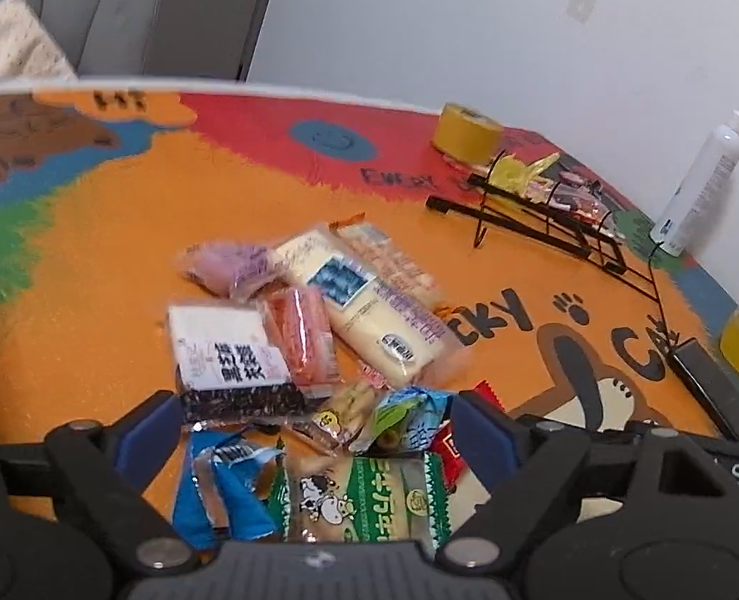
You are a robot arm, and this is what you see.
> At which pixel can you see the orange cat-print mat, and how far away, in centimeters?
55,311, 24.5 cm
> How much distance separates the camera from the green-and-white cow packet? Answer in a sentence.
The green-and-white cow packet appears at a camera distance of 21.2 cm.
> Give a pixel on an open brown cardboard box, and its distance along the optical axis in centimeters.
I can't see the open brown cardboard box here.
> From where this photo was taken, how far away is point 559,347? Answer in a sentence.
Point 559,347 has a depth from the camera of 39.3 cm.
